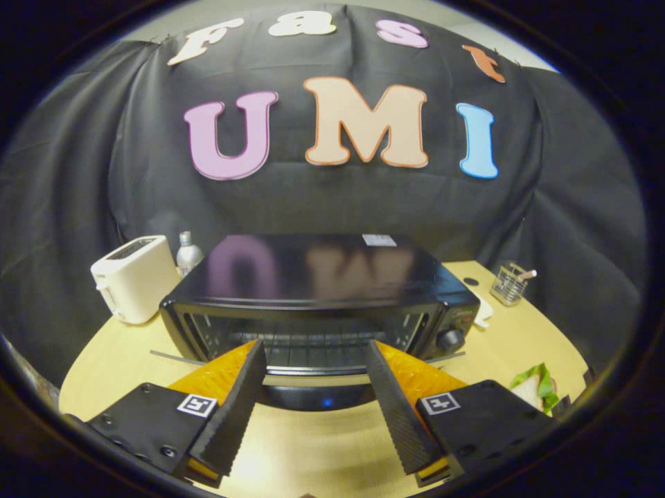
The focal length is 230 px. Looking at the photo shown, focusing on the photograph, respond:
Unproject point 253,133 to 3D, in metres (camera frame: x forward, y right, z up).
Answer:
(0.522, -0.212, 0.368)

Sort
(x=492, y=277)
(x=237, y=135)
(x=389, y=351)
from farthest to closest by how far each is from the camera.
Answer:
(x=492, y=277)
(x=237, y=135)
(x=389, y=351)

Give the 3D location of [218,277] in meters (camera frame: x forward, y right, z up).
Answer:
(0.223, -0.124, -0.035)

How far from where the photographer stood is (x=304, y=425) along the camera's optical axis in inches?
8.08

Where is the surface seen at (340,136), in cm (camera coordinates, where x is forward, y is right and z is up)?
(54.1, 2.5, 34.8)

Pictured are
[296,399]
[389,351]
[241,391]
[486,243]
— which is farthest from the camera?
[486,243]

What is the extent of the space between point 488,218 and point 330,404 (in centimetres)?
82.1

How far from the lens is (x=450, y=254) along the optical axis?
74.1cm

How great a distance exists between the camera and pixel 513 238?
2.505 feet

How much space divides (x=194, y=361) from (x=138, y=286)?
28.5 centimetres

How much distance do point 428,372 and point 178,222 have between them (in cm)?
77.1

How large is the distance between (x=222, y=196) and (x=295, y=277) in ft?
1.656

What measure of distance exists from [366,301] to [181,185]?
677mm

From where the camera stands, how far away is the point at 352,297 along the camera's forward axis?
20.3cm

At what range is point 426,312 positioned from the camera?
20.1 centimetres

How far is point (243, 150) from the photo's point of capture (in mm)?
543

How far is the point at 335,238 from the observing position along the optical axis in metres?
0.357

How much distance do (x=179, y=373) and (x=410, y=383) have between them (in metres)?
0.375

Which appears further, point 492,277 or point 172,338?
point 492,277

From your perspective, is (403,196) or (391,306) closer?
(391,306)

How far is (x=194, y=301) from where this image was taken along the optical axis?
17.6 centimetres

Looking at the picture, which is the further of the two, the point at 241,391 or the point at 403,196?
the point at 403,196

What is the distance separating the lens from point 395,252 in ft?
1.040
